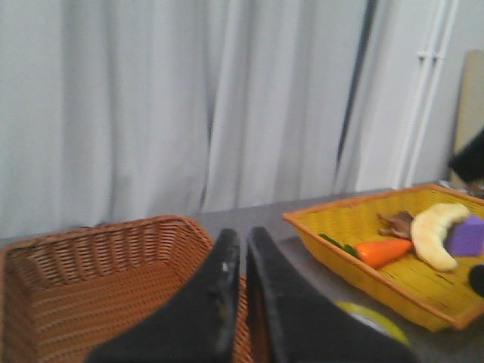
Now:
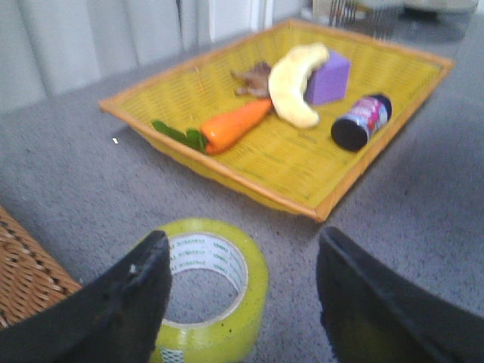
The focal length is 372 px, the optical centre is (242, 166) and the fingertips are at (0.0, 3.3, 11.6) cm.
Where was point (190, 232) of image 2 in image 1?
[352, 311]
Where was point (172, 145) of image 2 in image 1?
[336, 250]
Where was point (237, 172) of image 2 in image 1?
[388, 279]
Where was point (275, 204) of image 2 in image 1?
[419, 312]
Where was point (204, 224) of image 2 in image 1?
[362, 309]
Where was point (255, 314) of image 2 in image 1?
out of view
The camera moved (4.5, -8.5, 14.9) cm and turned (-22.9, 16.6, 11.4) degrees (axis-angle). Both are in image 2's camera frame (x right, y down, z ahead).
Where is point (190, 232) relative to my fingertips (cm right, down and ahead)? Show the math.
In image 1: (352, 311)
Lens distortion: small
Corrected for the turn = (352, 311) rotated by (22.9, -16.6, -11.4) degrees = (247, 141)
Parallax in y = 141 - 232 = -91 px
Pixels from centre = 141 - 166 = -25 px
Depth = (focal length × move down - pixels from centre × move ahead) / parallax = (372 × (-8.5) - (-25) × 14.9) / (-91) = (-3162 - (-372.5)) / (-91) = -2789.5 / (-91) = 30.7 cm
Right of the camera = (x - centre x) × depth / focal length = (190 - 242) × 30.7 / 372 = -4.3 cm
Down from the camera = (y - centre y) × depth / focal length = (232 - 166) × 30.7 / 372 = 5.4 cm
Offset = (right, down, depth) - fingertips = (-4.3, 5.4, 30.7) - (0.0, 3.3, 11.6) = (-4.3, 2.1, 19.1) cm
Would closing now pinch that exact spot? no
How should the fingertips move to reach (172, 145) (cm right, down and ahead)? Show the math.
In image 1: (336, 250)
Lens distortion: small
Corrected for the turn = (336, 250) rotated by (22.9, -16.6, -11.4) degrees = (225, 90)
Parallax in y = 90 - 145 = -55 px
Pixels from centre = 90 - 166 = -76 px
Depth = (focal length × move down - pixels from centre × move ahead) / parallax = (372 × (-8.5) - (-76) × 14.9) / (-55) = (-3162 - (-1132.4)) / (-55) = -2029.6 / (-55) = 36.9 cm
Right of the camera = (x - centre x) × depth / focal length = (172 - 242) × 36.9 / 372 = -6.9 cm
Down from the camera = (y - centre y) × depth / focal length = (145 - 166) × 36.9 / 372 = -2.1 cm
Offset = (right, down, depth) - fingertips = (-6.9, -2.1, 36.9) - (0.0, 3.3, 11.6) = (-6.9, -5.4, 25.3) cm
Would closing now pinch that exact spot? no
